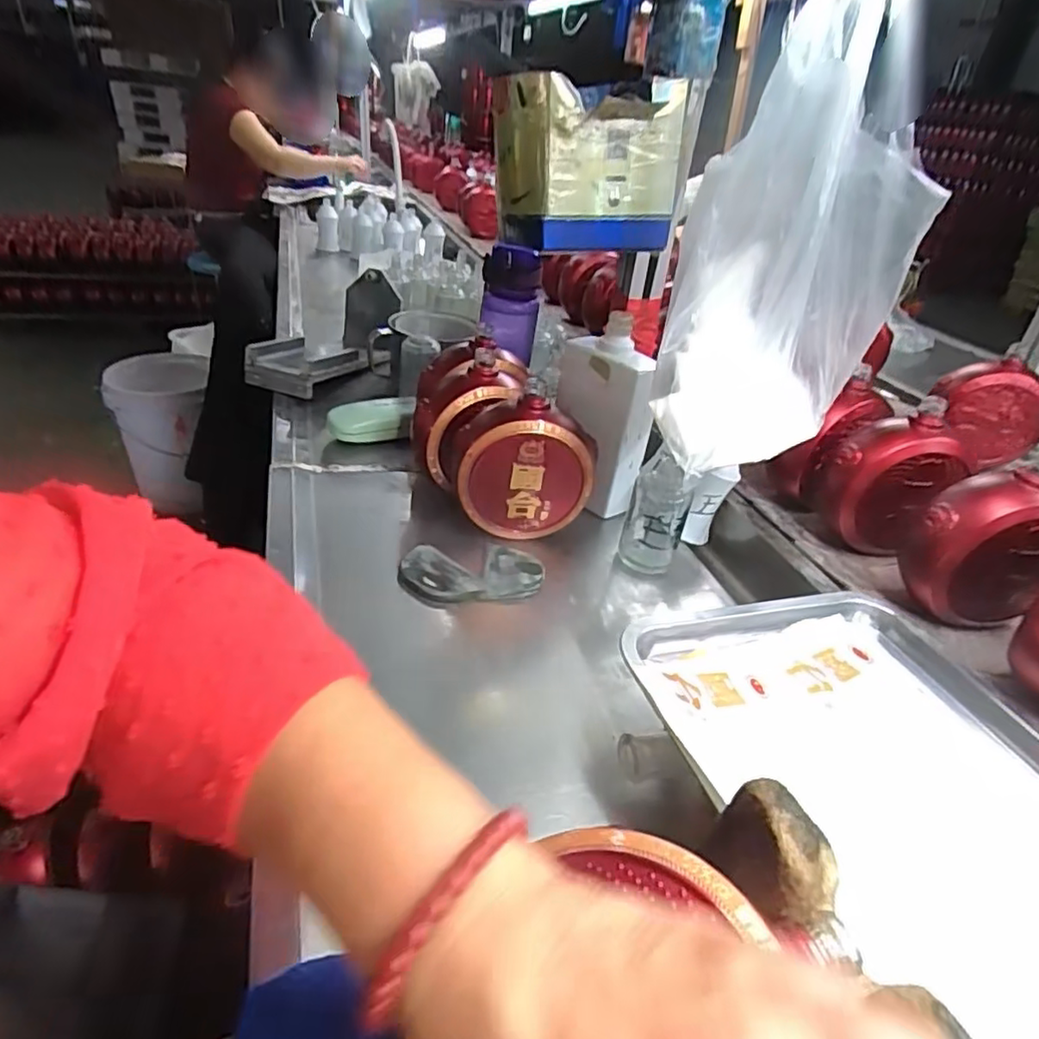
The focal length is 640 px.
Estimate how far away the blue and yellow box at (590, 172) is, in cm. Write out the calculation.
Edges: (495, 157), (680, 157)
Physical size ≈ 17.4 cm
Size in pixels = 680 − 495 = 185 px
Depth = focal length × physical size / size in pixels = 640 × 17.4 / 185 = 60.2 cm
